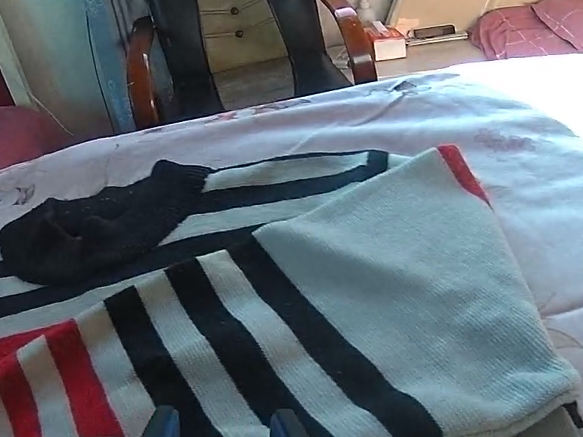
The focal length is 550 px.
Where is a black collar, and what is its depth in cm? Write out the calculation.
Position in the image: (99, 227)
Edges: (4, 261), (202, 191)
Size in the image = √((202 - 4)² + (261 - 191)²) = 210 px
Physical size ≈ 14.9 cm
Distance from the camera = focal length · physical size / size in the image = 550 · 14.9 / 210 = 39.0 cm
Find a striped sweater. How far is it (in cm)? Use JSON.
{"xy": [165, 322], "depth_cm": 28.9}
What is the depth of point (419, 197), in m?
0.300
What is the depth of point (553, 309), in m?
0.237
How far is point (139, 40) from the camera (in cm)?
131.7
